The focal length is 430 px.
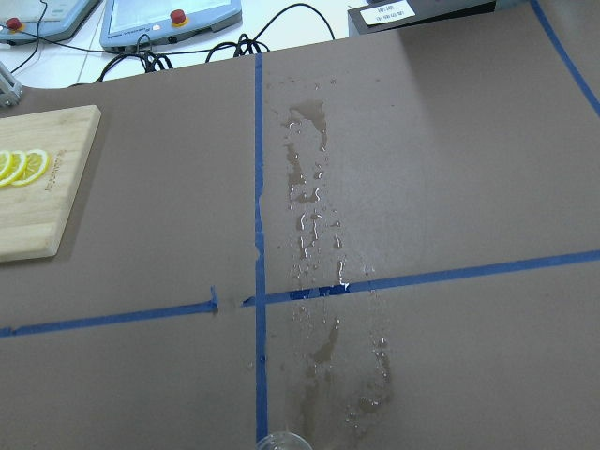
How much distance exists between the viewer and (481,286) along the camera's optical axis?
1.318 feet

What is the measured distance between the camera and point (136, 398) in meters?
0.39

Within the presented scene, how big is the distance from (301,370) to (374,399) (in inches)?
2.63

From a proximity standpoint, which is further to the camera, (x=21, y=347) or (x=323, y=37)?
(x=323, y=37)

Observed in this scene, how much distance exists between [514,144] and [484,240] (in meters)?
0.14

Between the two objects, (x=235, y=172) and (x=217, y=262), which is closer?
(x=217, y=262)

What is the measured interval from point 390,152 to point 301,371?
27.0 cm

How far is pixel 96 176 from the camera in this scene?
55.6cm

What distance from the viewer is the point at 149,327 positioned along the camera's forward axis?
0.43m

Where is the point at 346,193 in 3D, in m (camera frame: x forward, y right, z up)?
(0.484, 0.050, 0.033)

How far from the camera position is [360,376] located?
0.37m

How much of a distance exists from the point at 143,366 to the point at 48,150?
1.109ft

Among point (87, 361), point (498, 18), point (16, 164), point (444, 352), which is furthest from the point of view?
point (498, 18)

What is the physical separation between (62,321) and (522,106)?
0.57 m

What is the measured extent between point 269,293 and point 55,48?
842 millimetres

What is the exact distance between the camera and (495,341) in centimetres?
37.3

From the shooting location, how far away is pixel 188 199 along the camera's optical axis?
513 millimetres

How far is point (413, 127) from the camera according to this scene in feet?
1.72

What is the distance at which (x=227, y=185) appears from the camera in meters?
0.52

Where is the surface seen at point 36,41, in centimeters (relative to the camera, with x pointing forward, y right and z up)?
(96.5, -59.3, 40.7)

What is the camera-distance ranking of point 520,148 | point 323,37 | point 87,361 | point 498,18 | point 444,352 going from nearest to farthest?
point 444,352, point 87,361, point 520,148, point 498,18, point 323,37

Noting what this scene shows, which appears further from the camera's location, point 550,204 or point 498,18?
point 498,18

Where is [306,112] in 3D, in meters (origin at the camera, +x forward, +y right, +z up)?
(0.567, 0.006, 0.146)
